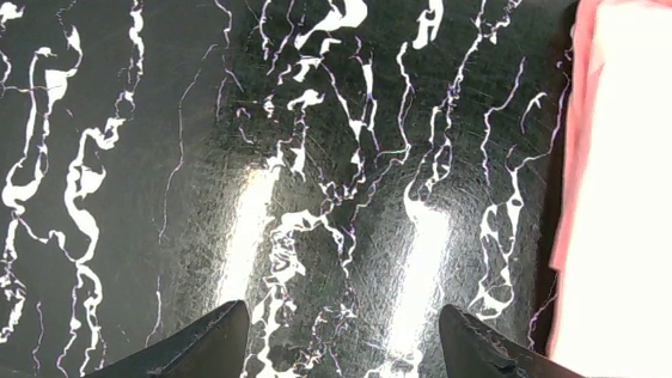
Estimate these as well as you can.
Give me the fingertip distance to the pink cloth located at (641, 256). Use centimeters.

23.3 cm

